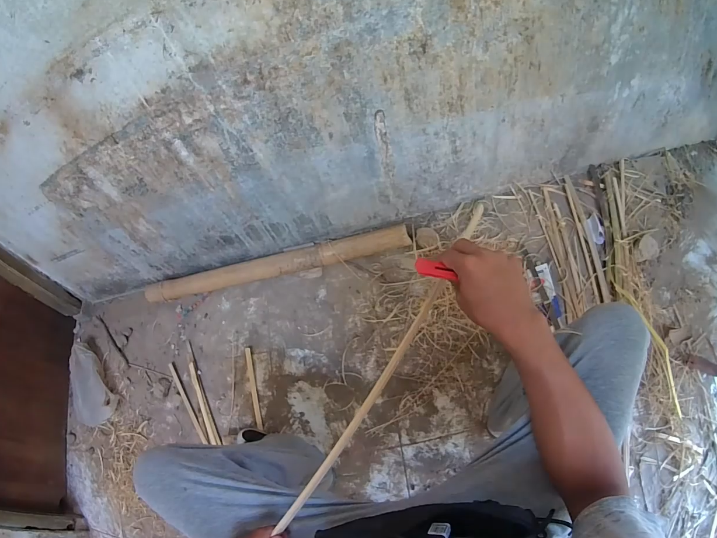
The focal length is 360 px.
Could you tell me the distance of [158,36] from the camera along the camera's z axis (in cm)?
44.4

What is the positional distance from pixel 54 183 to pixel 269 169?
55.7 cm

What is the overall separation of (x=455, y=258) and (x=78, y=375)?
1.222 m

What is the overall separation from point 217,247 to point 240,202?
0.670 feet

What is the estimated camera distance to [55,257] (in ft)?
2.785

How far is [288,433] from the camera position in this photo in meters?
0.816

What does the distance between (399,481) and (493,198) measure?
78.0cm

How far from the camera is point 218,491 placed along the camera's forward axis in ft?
1.218

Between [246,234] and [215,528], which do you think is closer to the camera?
[215,528]

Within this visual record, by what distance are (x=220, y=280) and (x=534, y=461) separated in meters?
0.898

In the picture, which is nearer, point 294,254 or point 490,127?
point 490,127

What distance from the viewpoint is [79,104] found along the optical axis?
1.620 feet

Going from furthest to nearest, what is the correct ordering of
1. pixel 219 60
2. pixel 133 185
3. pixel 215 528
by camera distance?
pixel 133 185 → pixel 219 60 → pixel 215 528

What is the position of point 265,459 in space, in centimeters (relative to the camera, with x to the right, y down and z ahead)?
(-15.4, 33.2, 54.6)

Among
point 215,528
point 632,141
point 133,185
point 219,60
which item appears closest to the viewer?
point 215,528

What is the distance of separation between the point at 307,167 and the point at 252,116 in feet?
0.621

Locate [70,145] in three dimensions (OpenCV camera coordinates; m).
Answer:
(-0.621, -0.258, 0.560)

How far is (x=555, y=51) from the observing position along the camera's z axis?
1.937 ft

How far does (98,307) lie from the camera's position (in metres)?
1.118

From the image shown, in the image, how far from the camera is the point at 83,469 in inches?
32.65

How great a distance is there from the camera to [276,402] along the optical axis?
85.8 centimetres

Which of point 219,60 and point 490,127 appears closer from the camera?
point 219,60

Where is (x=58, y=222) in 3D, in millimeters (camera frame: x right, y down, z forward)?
(-828, -115, 736)
